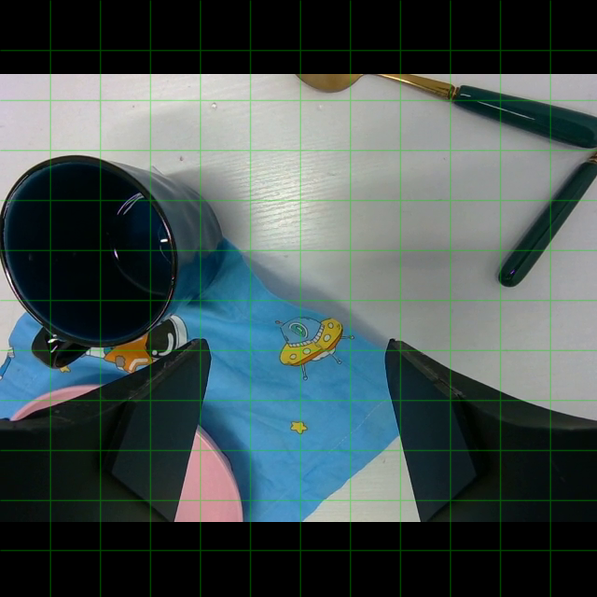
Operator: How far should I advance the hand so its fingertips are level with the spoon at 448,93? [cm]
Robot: 14.5
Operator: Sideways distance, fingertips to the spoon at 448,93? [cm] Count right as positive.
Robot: 8.8
